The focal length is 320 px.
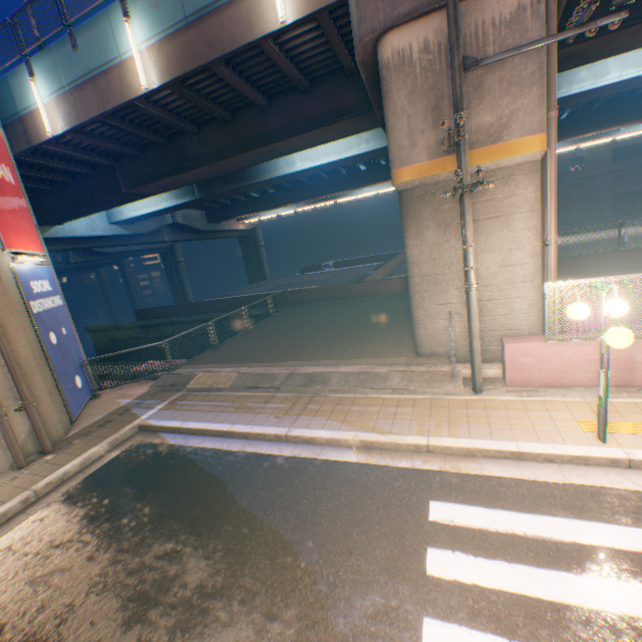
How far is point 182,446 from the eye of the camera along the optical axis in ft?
24.0

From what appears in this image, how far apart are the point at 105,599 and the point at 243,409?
169 inches

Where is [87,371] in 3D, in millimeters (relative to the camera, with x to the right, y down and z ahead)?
(-7646, 1661, 10523)

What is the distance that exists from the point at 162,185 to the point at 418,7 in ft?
44.8

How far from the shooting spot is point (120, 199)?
1738cm

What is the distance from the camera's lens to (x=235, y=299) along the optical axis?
861 inches

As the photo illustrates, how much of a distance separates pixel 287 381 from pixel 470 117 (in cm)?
773

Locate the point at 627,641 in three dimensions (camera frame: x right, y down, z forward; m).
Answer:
(2.76, 2.89, 2.89)

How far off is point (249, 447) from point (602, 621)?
222 inches

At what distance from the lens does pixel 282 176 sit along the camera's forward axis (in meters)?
18.7

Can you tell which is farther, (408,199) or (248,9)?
(248,9)

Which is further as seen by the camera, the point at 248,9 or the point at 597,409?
the point at 248,9

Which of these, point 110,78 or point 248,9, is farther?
point 110,78

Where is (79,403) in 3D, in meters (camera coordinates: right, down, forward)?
(-7.17, 2.46, 9.54)

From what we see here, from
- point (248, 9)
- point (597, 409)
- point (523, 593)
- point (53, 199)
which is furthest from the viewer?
point (53, 199)

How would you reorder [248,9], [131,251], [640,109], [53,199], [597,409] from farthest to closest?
[131,251] > [640,109] > [53,199] > [248,9] > [597,409]

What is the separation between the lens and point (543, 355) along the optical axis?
6.52m

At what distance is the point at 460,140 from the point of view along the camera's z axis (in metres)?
5.75

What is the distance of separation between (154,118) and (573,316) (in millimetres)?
15328

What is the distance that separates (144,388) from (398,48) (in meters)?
11.9

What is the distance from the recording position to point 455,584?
11.8ft

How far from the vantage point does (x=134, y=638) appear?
143 inches

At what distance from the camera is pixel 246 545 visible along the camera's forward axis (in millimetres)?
4539
